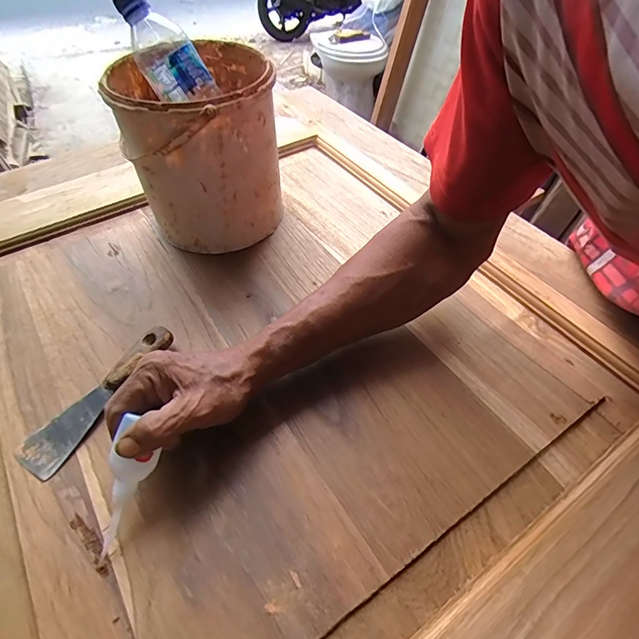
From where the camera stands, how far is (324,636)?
288 millimetres

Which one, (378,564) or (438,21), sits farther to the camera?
(438,21)

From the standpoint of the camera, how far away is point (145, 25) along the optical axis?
45.4cm

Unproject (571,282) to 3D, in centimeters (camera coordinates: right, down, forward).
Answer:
(30.1, -4.5, 49.6)

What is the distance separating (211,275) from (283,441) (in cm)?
23.7

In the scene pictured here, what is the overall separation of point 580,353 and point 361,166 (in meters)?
0.42

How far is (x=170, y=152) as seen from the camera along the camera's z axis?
417 mm

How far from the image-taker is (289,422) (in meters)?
0.38

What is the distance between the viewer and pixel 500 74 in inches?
10.83

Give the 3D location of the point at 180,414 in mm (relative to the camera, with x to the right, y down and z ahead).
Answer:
(-104, 72, 310)

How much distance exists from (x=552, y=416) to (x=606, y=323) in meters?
0.15

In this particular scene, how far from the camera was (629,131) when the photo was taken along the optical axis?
20.0cm

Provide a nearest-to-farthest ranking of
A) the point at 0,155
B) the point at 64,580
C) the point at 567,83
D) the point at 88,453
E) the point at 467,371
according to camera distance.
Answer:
the point at 567,83 < the point at 64,580 < the point at 88,453 < the point at 467,371 < the point at 0,155

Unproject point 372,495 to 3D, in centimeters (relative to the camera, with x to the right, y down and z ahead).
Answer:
(4.4, 14.7, 34.6)

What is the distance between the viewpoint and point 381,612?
0.30 metres

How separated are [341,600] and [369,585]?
23 millimetres

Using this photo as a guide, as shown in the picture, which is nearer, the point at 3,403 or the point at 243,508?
the point at 243,508

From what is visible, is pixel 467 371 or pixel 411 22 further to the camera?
pixel 411 22

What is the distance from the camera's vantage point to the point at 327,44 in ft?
8.04

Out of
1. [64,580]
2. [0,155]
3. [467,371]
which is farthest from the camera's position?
[0,155]

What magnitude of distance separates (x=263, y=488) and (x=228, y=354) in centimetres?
11.7

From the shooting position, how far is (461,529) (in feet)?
1.09

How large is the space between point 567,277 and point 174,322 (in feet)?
1.53
